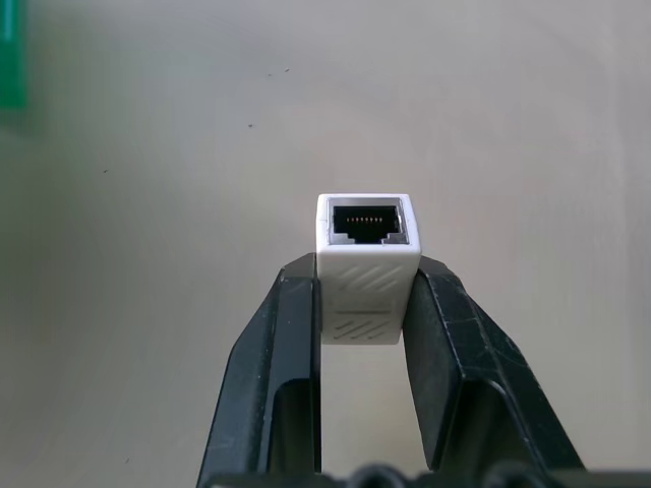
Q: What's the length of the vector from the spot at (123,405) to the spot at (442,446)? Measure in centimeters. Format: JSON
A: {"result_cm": 7.6}
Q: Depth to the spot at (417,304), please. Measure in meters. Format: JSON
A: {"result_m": 0.082}
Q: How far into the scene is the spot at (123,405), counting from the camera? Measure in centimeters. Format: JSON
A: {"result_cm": 9.8}
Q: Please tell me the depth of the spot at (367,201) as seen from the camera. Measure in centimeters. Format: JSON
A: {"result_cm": 8.6}
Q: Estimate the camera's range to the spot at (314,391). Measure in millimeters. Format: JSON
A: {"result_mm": 60}
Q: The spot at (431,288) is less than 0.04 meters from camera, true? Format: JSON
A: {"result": false}
